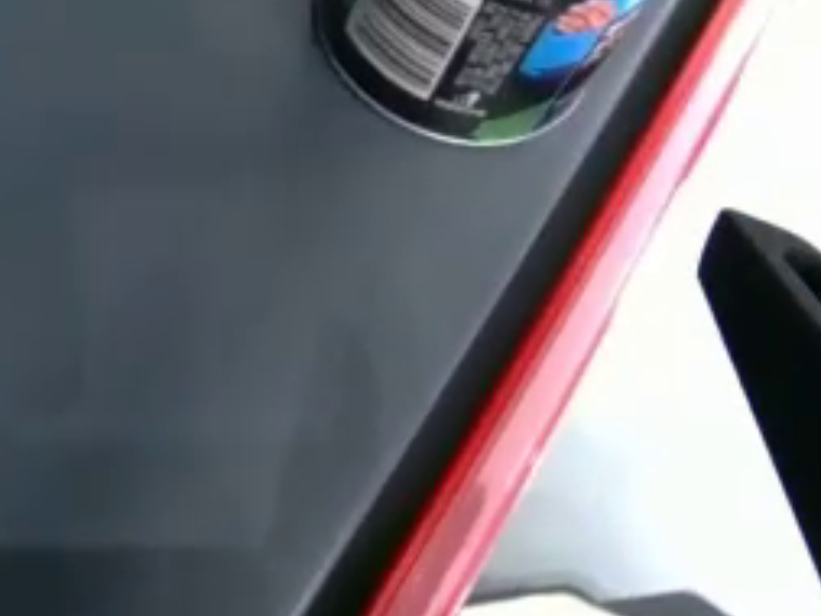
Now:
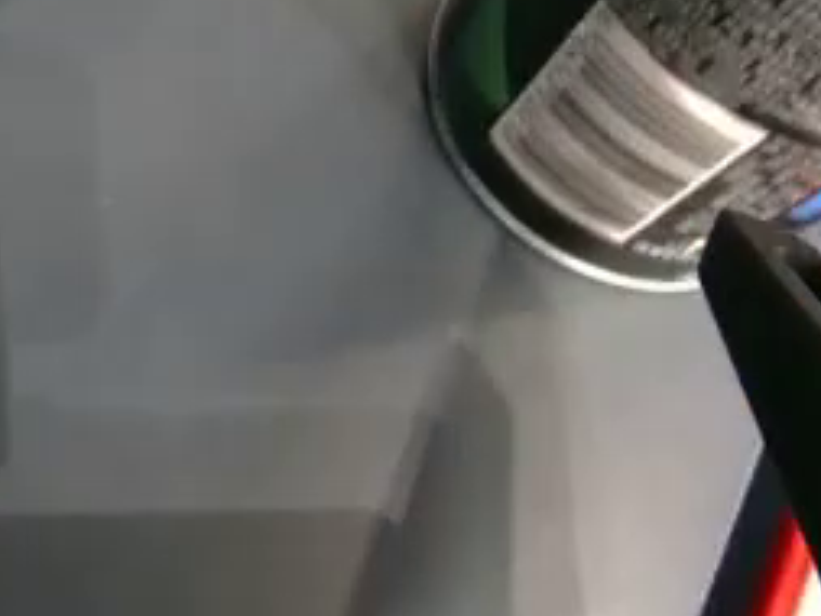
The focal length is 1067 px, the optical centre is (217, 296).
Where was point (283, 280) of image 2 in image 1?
[204, 113]
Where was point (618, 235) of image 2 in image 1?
[423, 93]
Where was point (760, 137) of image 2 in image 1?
[480, 1]
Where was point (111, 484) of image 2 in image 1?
[78, 218]
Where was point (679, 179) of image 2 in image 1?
[447, 41]
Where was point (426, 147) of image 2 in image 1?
[311, 44]
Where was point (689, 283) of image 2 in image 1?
[481, 137]
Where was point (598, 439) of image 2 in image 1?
[405, 224]
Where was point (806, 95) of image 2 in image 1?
out of view
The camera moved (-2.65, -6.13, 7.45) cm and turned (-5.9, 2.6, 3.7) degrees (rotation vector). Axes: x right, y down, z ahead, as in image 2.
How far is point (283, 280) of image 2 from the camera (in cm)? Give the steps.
Same point in image 1: (204, 113)
Lens distortion: small
Corrected for the turn = (204, 113) rotated by (5.9, -2.6, -3.7) degrees = (139, 0)
Shift in y = 0 − 280 = -280 px
Pixels from centre = 0 − 296 = -296 px
Depth = (focal length × move down − pixels from centre × move ahead) / shift = (1067 × (-6.13) − (-296) × 7.45) / (-280) = (-6540.71 − (-2205.2)) / (-280) = -4335.51 / (-280) = 15.5 cm
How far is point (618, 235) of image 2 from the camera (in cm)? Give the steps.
Same point in image 1: (423, 93)
Lens distortion: small
Corrected for the turn = (423, 93) rotated by (5.9, -2.6, -3.7) degrees = (361, -33)
Shift in y = -33 − 235 = -268 px
Pixels from centre = -33 − 296 = -329 px
Depth = (focal length × move down − pixels from centre × move ahead) / shift = (1067 × (-6.13) − (-329) × 7.45) / (-268) = (-6540.71 − (-2451.05)) / (-268) = -4089.66 / (-268) = 15.3 cm
